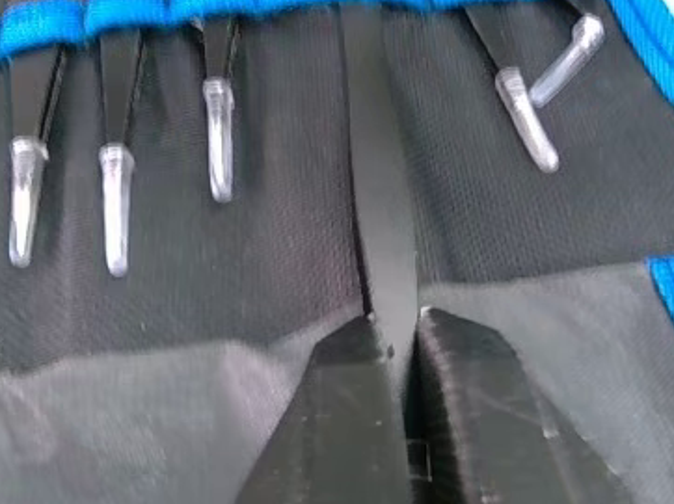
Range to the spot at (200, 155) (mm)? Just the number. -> 135
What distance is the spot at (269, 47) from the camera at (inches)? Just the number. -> 5.9
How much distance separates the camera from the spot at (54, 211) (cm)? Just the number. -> 13.0
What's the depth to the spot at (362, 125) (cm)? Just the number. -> 13.0
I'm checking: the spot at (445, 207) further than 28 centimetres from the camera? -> no
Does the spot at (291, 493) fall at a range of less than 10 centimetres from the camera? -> yes
